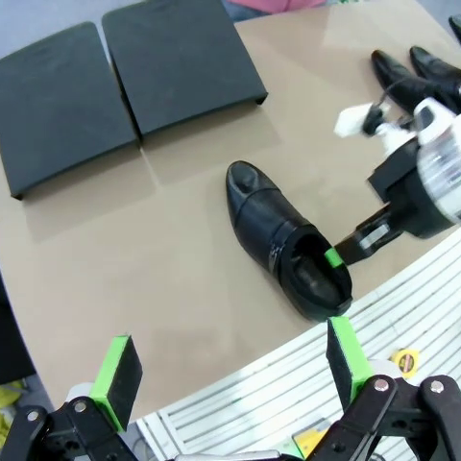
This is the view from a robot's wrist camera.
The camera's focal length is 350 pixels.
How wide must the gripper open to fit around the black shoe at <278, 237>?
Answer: 9.0 centimetres.
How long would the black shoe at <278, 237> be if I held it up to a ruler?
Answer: 25.6 centimetres.
